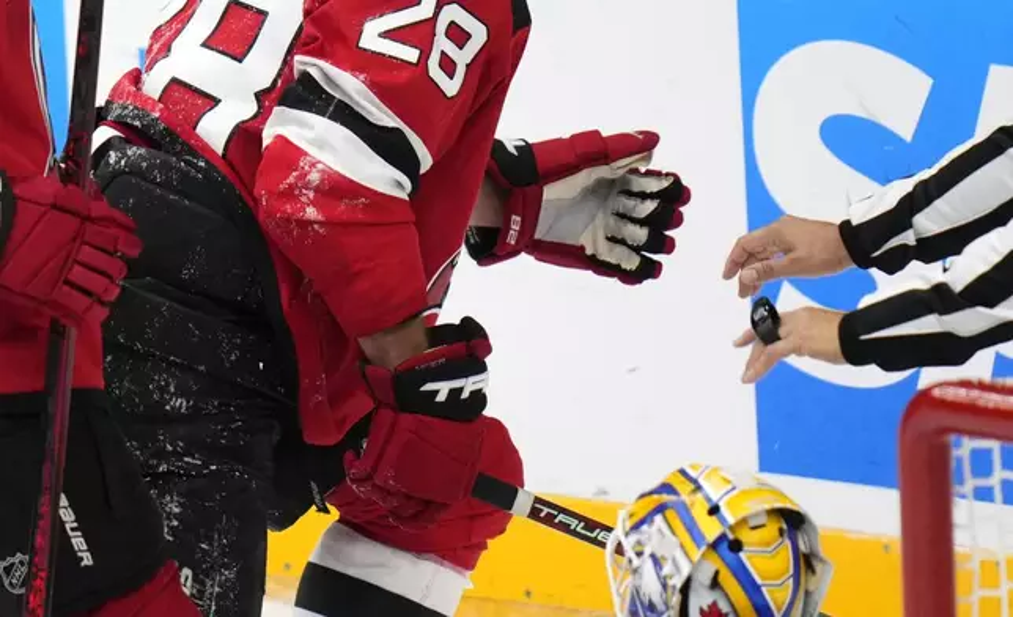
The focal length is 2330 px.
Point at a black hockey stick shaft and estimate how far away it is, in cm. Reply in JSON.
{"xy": [541, 510], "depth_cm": 332.3}
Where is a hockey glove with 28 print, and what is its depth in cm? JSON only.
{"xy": [584, 205], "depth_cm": 352.7}
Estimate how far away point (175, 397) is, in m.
2.930
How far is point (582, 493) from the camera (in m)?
4.012
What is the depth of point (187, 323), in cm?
292.5
